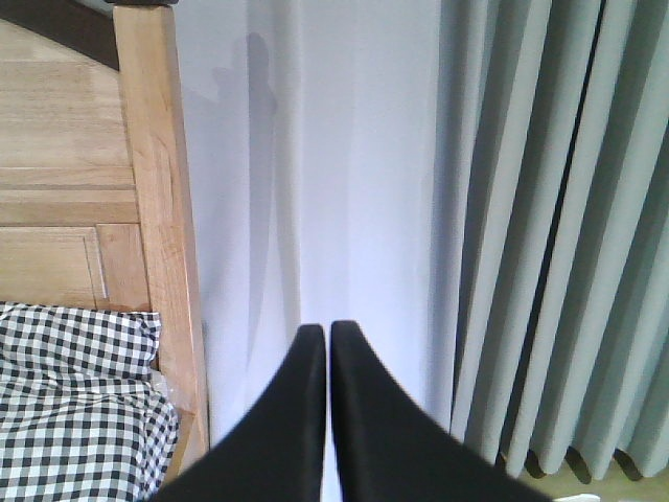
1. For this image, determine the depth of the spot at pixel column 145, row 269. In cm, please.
78.0 cm
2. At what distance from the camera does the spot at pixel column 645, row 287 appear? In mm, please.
1048 mm
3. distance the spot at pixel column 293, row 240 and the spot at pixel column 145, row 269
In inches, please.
8.9 in
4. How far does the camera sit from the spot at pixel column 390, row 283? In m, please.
0.898 m
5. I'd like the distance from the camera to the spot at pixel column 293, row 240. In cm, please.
81.9 cm
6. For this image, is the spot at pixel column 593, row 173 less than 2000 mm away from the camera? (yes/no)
yes
